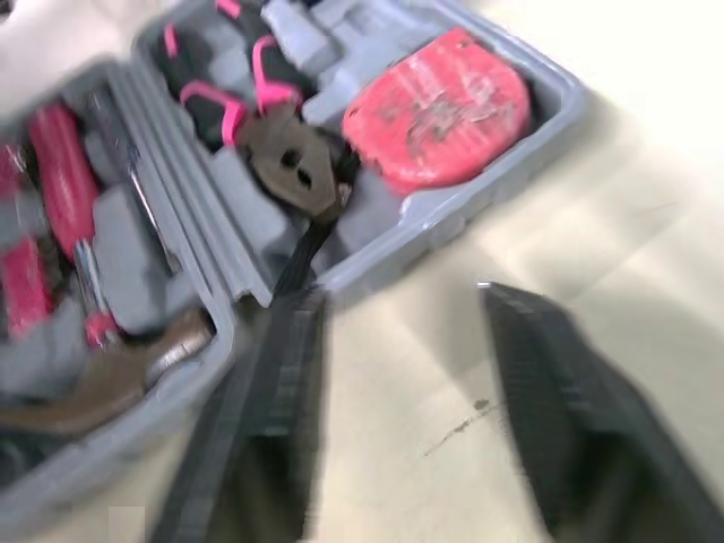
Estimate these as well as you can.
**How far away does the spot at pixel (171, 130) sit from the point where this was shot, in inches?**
7.4

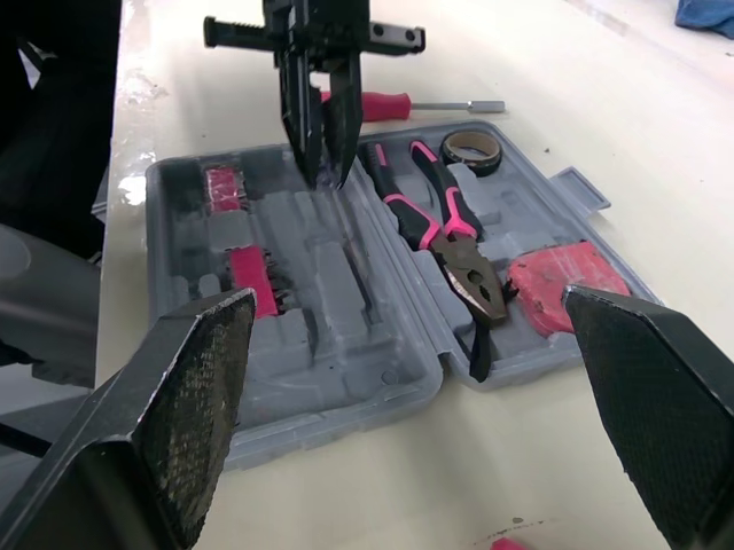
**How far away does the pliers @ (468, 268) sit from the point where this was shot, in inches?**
9.5

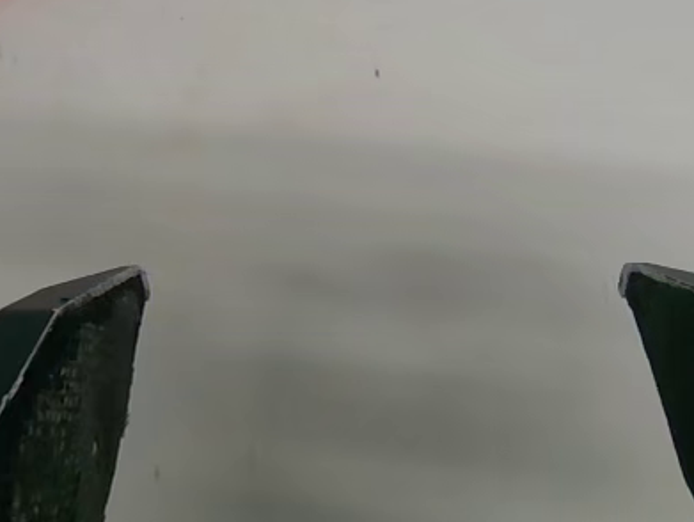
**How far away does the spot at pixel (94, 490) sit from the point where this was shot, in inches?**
3.0

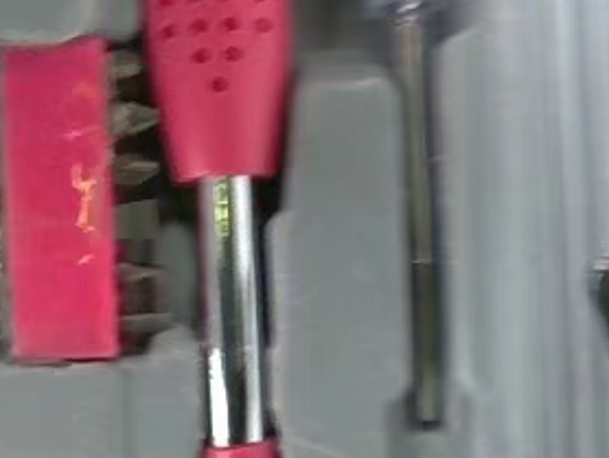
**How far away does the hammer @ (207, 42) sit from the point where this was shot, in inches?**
4.9

